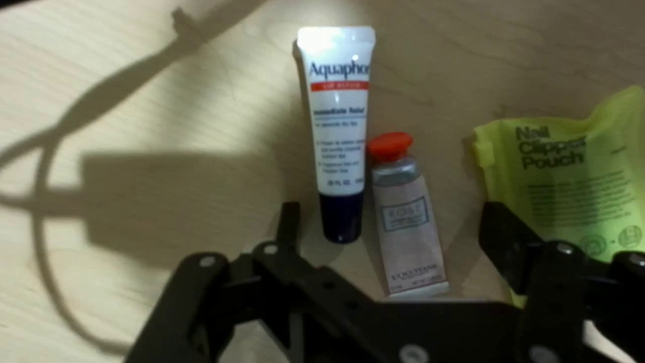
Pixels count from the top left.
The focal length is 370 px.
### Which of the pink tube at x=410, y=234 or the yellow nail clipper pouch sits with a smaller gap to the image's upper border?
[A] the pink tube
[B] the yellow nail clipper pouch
[B] the yellow nail clipper pouch

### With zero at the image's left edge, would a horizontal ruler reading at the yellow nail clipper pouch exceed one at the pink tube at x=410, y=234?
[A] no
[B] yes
[B] yes

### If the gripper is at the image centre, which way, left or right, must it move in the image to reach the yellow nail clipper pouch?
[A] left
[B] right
[B] right

